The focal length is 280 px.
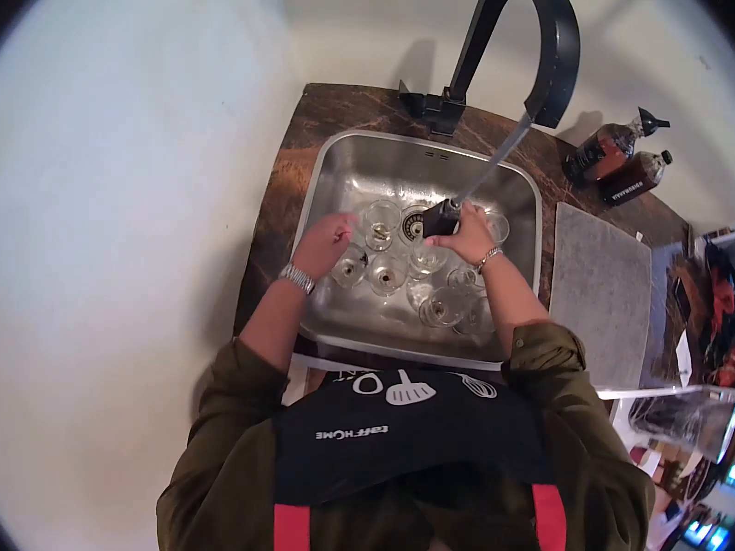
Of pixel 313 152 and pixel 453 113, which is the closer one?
pixel 453 113

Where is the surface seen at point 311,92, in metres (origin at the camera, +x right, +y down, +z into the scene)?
(-0.129, -0.431, 0.553)

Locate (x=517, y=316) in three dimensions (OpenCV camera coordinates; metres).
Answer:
(0.201, 0.053, 0.339)

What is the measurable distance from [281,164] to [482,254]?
416mm

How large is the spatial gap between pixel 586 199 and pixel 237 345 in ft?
2.532

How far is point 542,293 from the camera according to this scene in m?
0.483

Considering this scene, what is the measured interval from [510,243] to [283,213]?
1.611ft

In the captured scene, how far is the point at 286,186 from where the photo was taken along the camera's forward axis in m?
0.519

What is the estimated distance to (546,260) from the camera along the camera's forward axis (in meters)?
0.491

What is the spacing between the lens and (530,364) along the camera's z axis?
0.999 feet

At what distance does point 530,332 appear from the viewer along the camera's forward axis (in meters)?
0.317

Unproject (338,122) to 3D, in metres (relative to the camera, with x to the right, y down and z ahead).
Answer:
(-0.060, -0.327, 0.539)

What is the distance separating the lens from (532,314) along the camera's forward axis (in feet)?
1.110

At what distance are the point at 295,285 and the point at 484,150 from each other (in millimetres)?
471

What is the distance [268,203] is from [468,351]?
0.502 m

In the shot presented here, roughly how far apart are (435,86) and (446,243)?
0.377 m

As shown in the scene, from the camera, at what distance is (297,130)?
53.8 cm

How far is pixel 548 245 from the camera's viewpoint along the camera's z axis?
0.496m

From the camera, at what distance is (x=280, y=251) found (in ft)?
1.631
